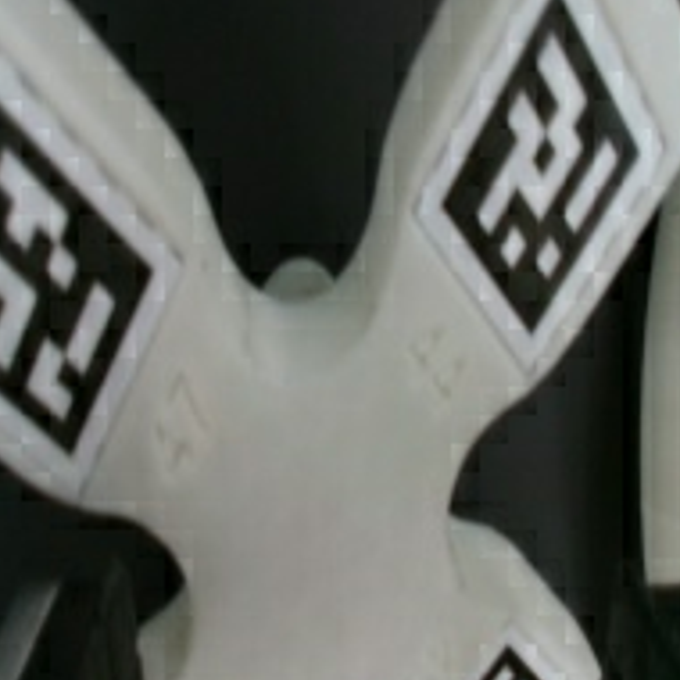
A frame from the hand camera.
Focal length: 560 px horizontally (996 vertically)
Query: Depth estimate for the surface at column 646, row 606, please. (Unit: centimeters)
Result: It's about 7.4 centimeters away.
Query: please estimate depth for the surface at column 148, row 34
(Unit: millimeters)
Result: It's about 127 millimeters away.
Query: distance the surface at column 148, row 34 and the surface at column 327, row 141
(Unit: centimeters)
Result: Best guess: 4.2 centimeters.
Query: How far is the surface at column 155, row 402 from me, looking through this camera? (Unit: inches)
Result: It's 3.0 inches away.
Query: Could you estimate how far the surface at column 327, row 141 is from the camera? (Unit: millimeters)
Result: About 130 millimeters from the camera.
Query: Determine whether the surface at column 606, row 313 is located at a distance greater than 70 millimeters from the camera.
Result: yes
